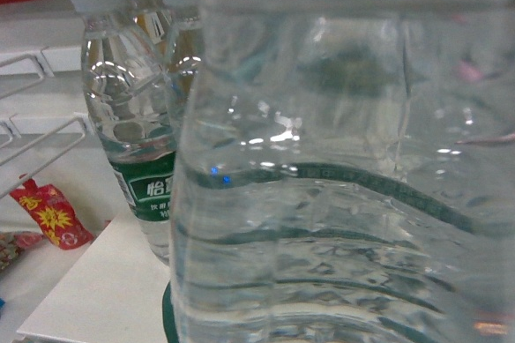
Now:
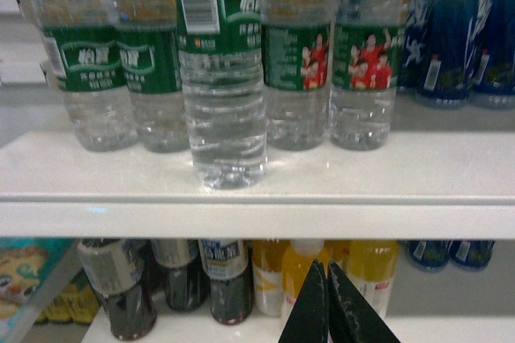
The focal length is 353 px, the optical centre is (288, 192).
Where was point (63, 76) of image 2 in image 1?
[133, 205]
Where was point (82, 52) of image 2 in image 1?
[151, 185]
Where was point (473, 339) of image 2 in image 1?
out of view
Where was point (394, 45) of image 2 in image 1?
out of view
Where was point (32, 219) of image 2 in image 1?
out of view
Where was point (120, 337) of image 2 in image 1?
out of view
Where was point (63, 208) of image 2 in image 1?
out of view
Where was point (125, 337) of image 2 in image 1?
out of view
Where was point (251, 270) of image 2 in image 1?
out of view
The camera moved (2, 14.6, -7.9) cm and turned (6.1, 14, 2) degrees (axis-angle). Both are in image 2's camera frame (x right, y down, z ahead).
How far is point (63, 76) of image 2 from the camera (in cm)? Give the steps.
In image 1: (133, 205)
Lens distortion: small
Without the rotation = (133, 205) rotated by (-6.1, -14, -2) degrees = (14, 256)
Shift in y = 256 - 76 = 180 px
Pixels from centre = 256 - 192 = 64 px
Depth = (focal length × move down - pixels from centre × move ahead) / shift = (353 × 14.6 - 64 × (-7.9)) / 180 = (5153.8 - (-505.6)) / 180 = 5659.4 / 180 = 31.4 cm
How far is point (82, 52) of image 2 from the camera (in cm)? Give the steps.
In image 1: (151, 185)
Lens distortion: small
Without the rotation = (151, 185) rotated by (-6.1, -14, -2) degrees = (38, 232)
Shift in y = 232 - 52 = 180 px
Pixels from centre = 232 - 192 = 40 px
Depth = (focal length × move down - pixels from centre × move ahead) / shift = (353 × 14.6 - 40 × (-7.9)) / 180 = (5153.8 - (-316)) / 180 = 5469.8 / 180 = 30.4 cm
